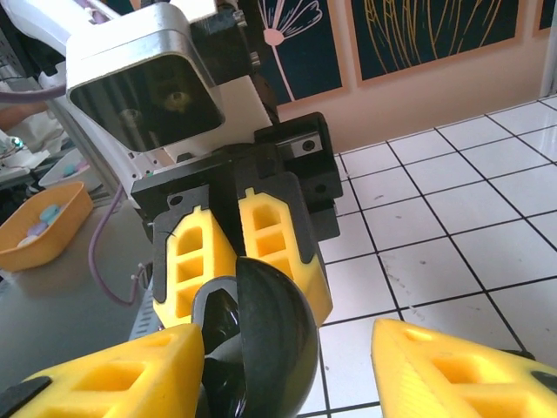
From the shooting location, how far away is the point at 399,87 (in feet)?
2.396

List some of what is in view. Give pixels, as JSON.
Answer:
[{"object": "orange bowl", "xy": [43, 222]}]

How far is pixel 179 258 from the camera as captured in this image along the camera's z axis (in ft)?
0.440

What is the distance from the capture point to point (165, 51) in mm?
99

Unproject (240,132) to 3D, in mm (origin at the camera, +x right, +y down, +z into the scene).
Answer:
(-18, -38, 164)

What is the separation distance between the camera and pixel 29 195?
1.256 metres

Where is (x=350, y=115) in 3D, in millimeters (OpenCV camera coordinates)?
(160, -216, 762)

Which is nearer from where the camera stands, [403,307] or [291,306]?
[291,306]

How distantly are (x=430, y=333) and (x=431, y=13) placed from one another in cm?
75.2

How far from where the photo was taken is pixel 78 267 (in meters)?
0.676

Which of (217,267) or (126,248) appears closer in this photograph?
(217,267)

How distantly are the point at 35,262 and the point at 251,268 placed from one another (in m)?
0.799

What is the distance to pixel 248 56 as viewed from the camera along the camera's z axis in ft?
0.399

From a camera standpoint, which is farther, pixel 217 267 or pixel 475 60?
pixel 475 60

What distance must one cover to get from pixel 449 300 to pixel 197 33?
1.308ft

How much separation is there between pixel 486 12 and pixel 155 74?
30.85 inches

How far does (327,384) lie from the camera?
1.191 ft

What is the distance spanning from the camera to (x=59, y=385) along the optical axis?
0.062 m
